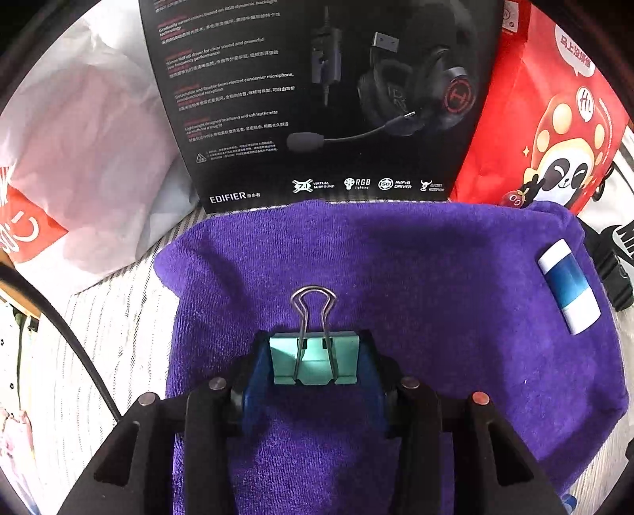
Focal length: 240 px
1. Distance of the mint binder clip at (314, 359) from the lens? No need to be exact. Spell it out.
eleven centimetres
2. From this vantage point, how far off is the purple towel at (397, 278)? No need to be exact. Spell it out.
fourteen centimetres
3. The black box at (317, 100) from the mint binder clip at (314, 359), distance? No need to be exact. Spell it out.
fourteen centimetres
